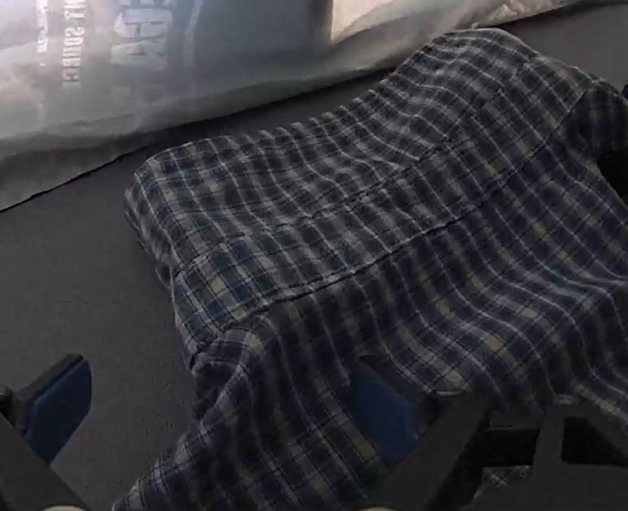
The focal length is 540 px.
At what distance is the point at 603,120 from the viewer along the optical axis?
0.20 meters

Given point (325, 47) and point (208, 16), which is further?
point (325, 47)

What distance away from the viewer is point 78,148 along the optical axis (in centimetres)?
22.8

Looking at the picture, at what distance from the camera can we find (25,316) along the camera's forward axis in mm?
221

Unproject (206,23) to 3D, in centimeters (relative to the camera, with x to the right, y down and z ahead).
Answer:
(-4.3, -9.8, 20.8)

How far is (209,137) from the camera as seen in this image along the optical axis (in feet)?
0.84

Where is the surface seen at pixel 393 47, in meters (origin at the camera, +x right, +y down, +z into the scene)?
(0.045, -0.109, 0.269)

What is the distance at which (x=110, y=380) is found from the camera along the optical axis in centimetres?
20.7

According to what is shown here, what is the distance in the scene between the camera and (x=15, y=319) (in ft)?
0.72

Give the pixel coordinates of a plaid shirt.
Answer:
(365, 219)

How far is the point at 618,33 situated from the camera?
1.194 feet

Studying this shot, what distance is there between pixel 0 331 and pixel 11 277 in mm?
29

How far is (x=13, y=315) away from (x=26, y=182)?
0.06 m

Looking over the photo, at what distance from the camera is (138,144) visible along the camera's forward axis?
245 millimetres

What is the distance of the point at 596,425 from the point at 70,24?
0.691 feet

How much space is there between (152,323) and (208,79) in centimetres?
11.3

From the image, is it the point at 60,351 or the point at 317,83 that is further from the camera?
the point at 317,83

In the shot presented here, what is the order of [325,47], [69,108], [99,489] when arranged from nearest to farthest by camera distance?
1. [99,489]
2. [69,108]
3. [325,47]
